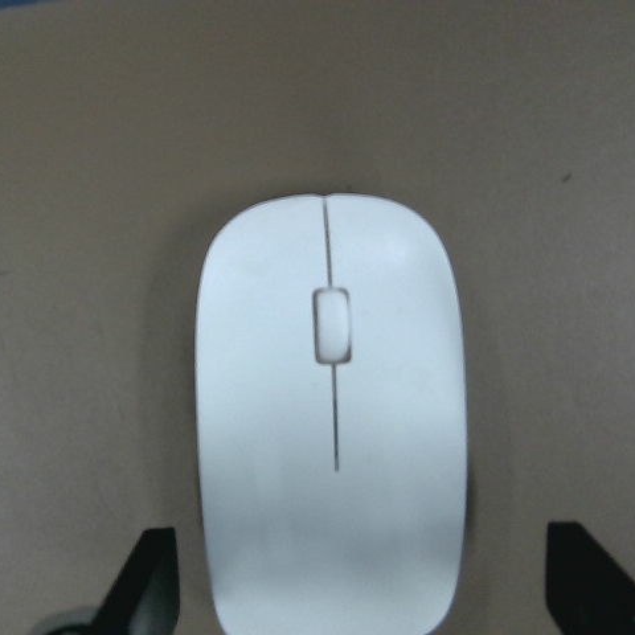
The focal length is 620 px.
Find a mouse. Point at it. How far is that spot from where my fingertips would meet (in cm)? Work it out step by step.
Where the fingertips would meet: pixel (357, 539), depth: about 16.0 cm
Mouse: pixel (331, 363), depth: about 14.0 cm
Ahead = object depth - fingertip depth = 14.0 - 16.0 = -2.0 cm
Right of the fingertips: about -0.7 cm
Down from the fingertips: about -4.7 cm
Straight-line distance = sqrt(ahead^2 + right^2 + down^2) = sqrt((-2.0)^2 + (-0.7)^2 + (-4.7)^2) = 5.2 cm
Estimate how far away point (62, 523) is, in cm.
15.9
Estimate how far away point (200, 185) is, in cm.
14.6
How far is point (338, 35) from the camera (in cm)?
14.1
